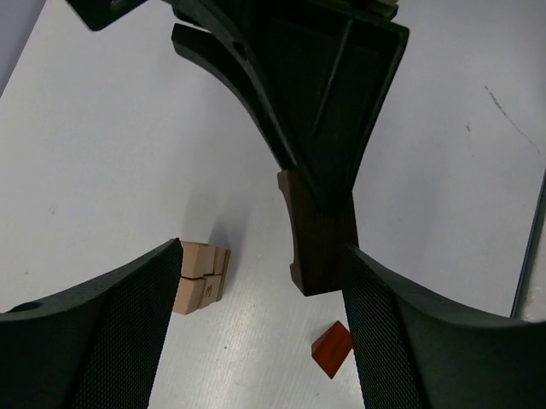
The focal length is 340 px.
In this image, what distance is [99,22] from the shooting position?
0.569 feet

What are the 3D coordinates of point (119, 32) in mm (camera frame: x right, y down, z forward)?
(-211, -242, 459)

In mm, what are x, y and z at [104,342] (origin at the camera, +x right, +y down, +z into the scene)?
(-42, 34, 83)

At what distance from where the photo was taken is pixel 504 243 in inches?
14.40

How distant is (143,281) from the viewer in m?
0.107

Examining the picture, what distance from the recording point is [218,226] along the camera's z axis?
0.402 meters

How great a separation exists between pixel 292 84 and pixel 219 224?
0.924 feet

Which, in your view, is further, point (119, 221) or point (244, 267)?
point (119, 221)

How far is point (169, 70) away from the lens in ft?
1.450

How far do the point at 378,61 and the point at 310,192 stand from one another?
0.063 meters

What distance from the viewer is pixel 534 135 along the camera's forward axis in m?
0.381

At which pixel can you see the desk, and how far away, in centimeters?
(111,127), 43.8 centimeters

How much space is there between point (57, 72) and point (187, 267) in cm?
36.9

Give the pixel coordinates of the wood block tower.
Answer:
(201, 274)

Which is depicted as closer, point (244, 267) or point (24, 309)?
point (24, 309)

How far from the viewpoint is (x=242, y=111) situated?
422mm

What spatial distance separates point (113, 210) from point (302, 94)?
1.164 feet

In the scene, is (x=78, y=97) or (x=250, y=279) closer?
(x=250, y=279)

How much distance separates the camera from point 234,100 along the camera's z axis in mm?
425
